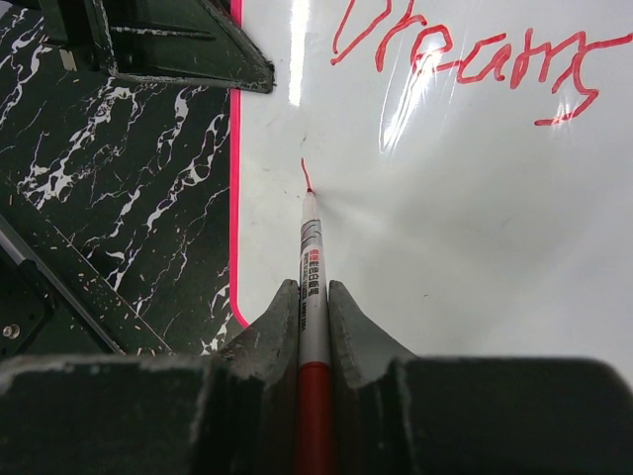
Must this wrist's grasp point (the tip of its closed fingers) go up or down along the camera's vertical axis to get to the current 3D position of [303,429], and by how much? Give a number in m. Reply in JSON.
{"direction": "down", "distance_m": 0.023}

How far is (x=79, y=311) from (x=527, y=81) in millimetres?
397

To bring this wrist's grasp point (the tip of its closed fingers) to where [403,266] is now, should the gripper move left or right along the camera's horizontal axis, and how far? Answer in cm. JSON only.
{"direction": "right", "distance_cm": 4.8}

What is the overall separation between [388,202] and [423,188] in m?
0.020

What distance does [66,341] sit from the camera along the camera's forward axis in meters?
0.355

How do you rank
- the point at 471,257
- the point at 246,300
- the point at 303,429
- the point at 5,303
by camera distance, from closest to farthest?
the point at 303,429
the point at 471,257
the point at 246,300
the point at 5,303

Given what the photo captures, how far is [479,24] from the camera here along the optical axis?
160 millimetres

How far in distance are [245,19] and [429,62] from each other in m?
0.097

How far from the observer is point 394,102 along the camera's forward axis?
0.609 ft

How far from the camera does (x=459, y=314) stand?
0.213 meters

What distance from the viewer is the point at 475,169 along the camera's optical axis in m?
0.181

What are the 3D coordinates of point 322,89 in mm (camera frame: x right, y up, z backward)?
(1, 78, -198)

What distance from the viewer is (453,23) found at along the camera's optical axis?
163mm

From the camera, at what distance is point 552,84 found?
157 millimetres

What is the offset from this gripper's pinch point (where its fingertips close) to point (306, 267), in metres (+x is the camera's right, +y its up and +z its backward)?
(-0.004, 0.009, -0.005)

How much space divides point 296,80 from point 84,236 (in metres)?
0.294

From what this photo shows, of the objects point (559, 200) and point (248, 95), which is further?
point (248, 95)

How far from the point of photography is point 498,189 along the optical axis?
0.180m

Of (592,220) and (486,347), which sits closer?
(592,220)

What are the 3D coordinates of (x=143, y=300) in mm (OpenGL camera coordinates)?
(-160, -53, -348)

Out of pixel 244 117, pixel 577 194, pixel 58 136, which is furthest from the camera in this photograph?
pixel 58 136

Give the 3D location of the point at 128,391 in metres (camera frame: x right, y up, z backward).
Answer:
(-0.016, -0.013, -0.032)

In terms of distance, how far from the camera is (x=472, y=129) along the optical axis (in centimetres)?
17.6

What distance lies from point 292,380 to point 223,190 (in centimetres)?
29.6

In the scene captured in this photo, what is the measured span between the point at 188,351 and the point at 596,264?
295 millimetres

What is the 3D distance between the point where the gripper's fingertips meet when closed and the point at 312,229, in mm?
40
